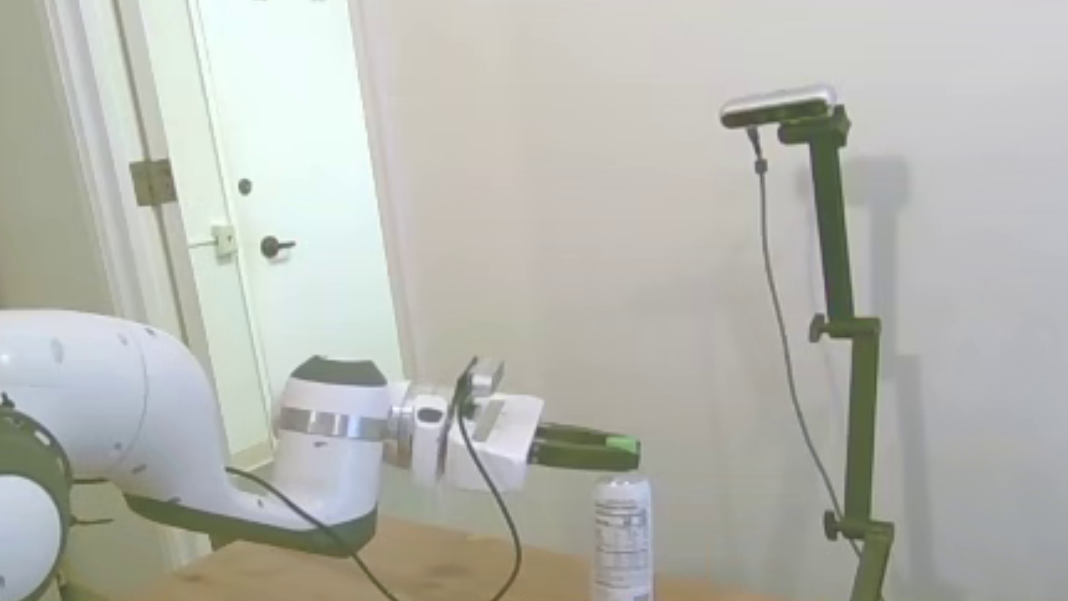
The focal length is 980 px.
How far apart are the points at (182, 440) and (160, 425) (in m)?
0.026
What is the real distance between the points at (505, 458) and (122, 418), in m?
0.327
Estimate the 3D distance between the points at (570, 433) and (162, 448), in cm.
40.5
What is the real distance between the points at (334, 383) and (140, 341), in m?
0.192
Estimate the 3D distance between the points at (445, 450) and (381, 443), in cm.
5.8
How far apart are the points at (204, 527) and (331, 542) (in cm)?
12.3
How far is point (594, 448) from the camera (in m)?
0.912
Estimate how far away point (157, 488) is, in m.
0.710
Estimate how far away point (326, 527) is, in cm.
83.6
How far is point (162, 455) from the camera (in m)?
0.700
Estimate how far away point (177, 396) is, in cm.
70.0
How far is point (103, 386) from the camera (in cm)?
65.7
